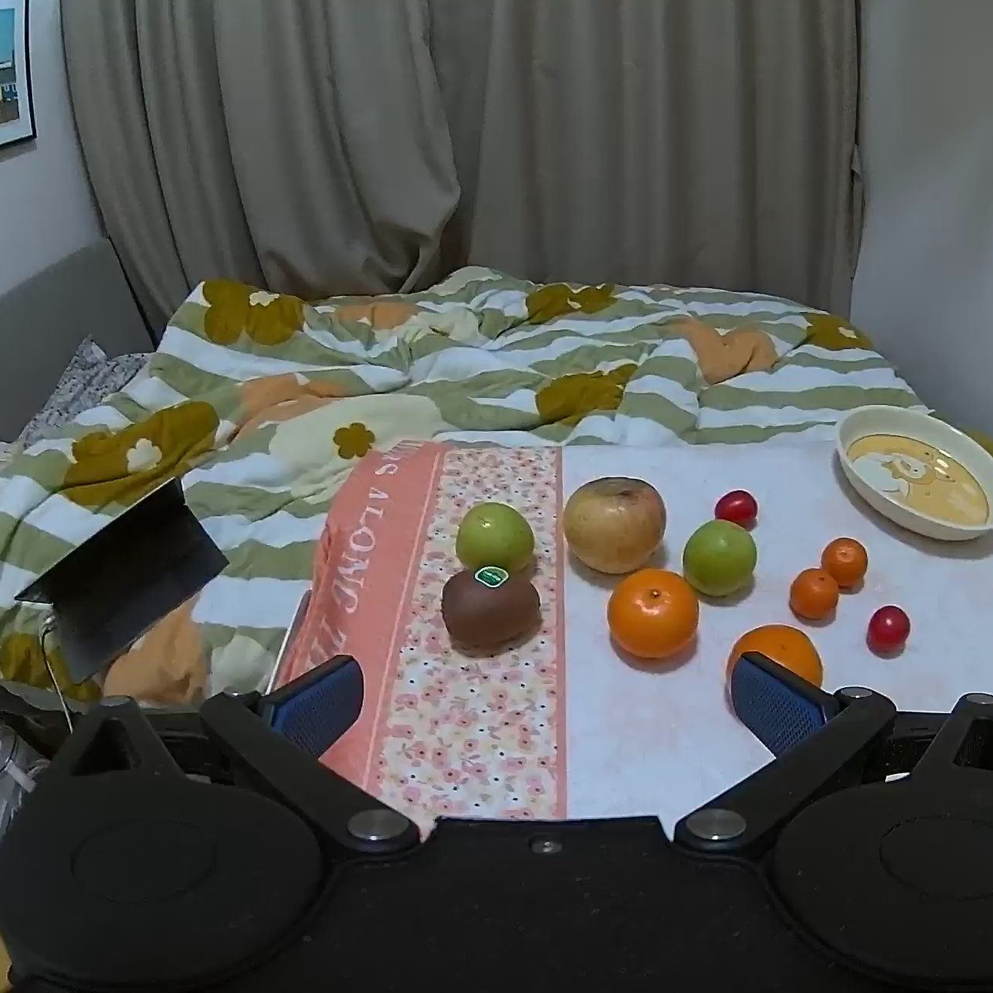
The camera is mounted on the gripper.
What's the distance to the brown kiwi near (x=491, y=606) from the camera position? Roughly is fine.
36 centimetres.
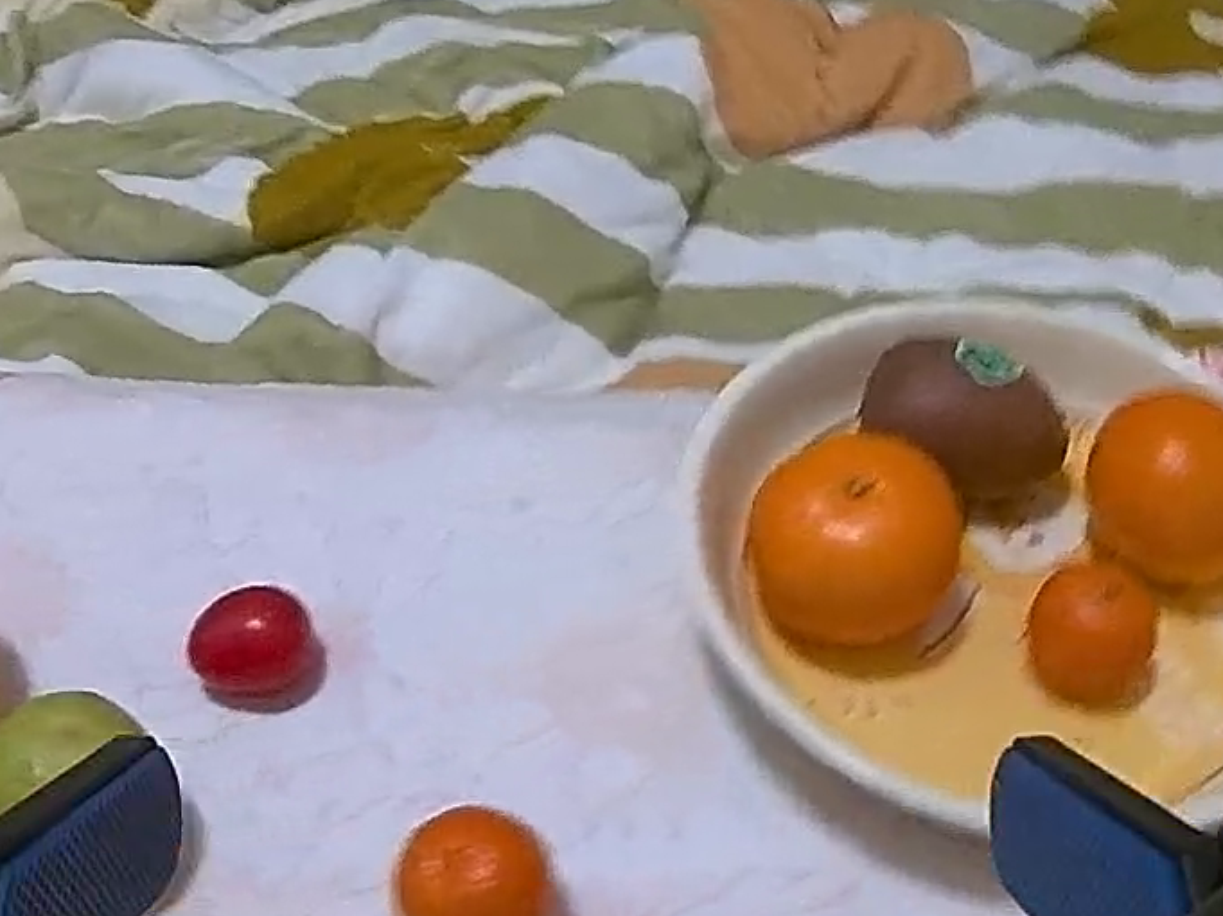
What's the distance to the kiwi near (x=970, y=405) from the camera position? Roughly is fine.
38 centimetres.
